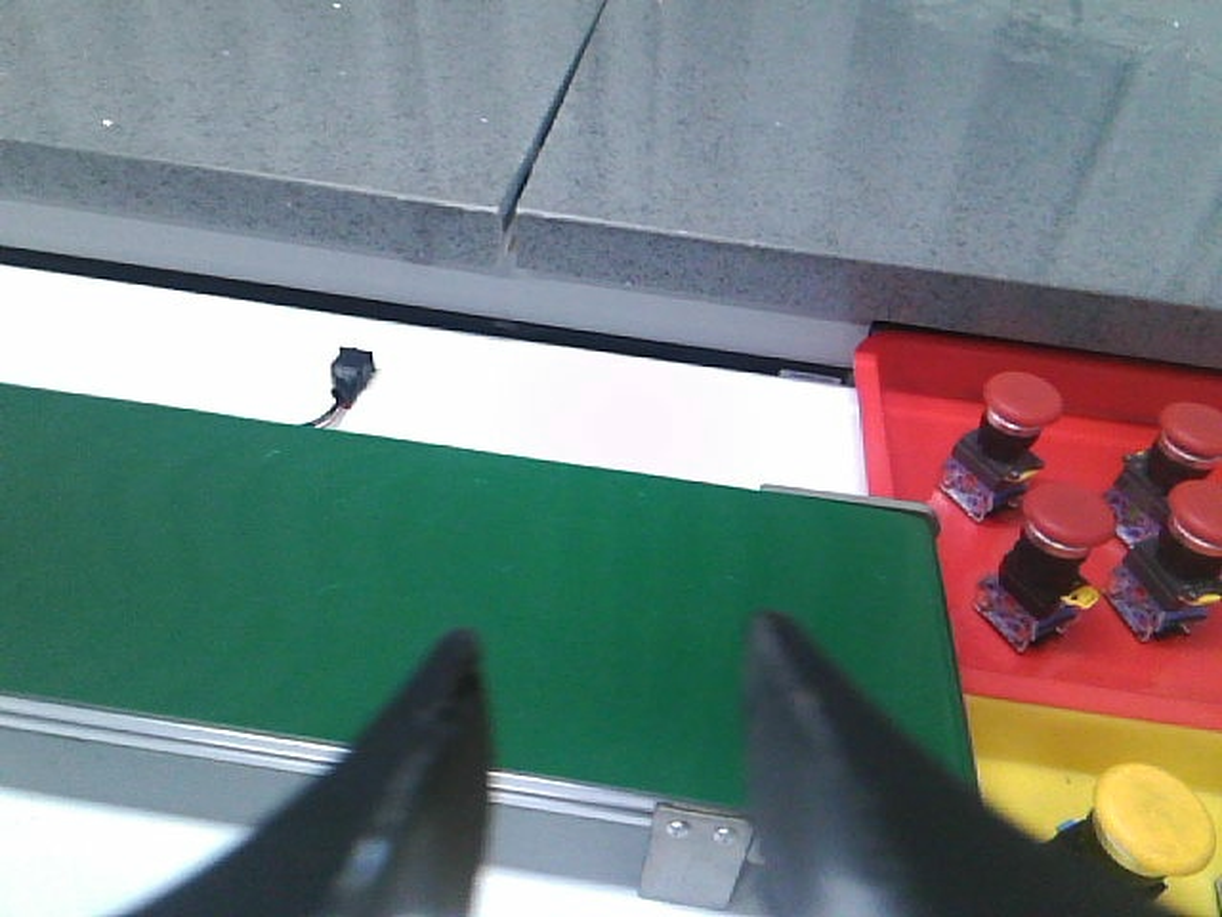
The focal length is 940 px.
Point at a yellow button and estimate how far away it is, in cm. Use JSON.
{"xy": [1156, 830], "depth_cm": 30.5}
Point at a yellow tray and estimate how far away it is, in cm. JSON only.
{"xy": [1041, 755], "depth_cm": 39.9}
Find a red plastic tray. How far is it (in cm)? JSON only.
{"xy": [919, 381], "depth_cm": 57.3}
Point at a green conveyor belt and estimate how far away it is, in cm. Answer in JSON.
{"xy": [210, 568], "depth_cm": 36.4}
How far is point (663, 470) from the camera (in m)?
0.524
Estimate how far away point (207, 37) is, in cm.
67.5
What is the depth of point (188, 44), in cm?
66.2
